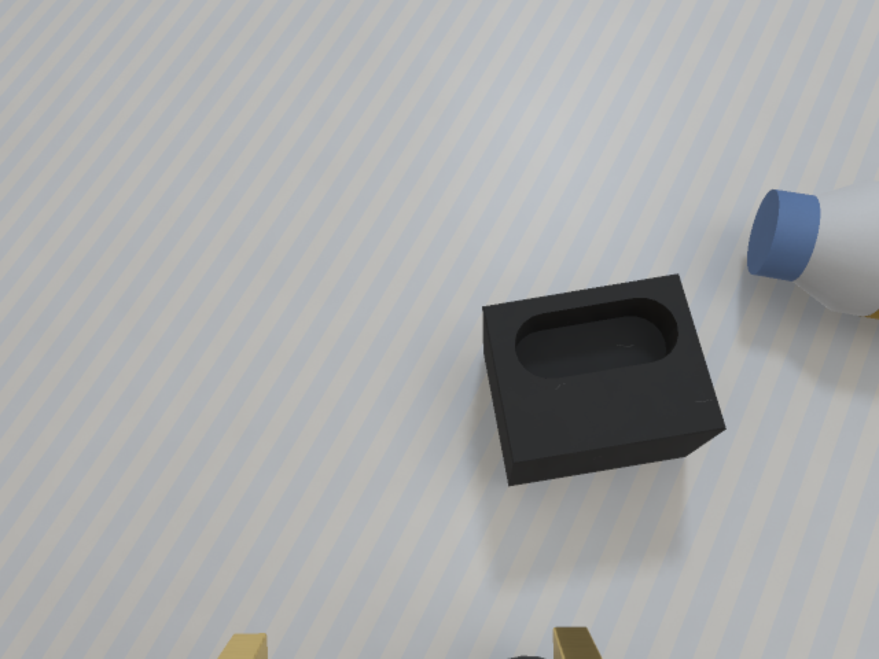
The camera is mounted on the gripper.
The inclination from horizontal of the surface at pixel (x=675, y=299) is 0 deg.
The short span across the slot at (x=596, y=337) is 2.1 cm.
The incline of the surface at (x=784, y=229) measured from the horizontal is 24 deg.
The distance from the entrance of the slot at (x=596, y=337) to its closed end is 1.6 cm.
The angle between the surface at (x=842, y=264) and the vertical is 35 deg.
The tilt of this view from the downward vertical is 21 deg.
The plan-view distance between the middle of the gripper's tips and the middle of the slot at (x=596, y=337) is 10.1 cm.
